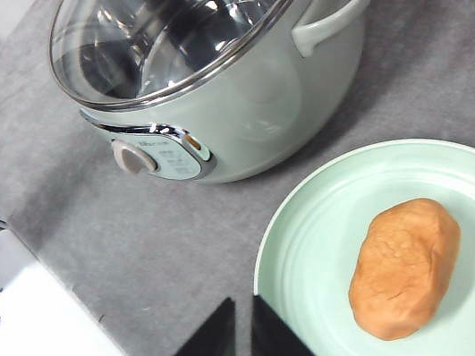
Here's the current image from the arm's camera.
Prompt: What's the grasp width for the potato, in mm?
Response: approx. 53 mm

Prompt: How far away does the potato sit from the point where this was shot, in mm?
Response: approx. 233 mm

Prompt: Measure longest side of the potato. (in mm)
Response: approx. 89 mm

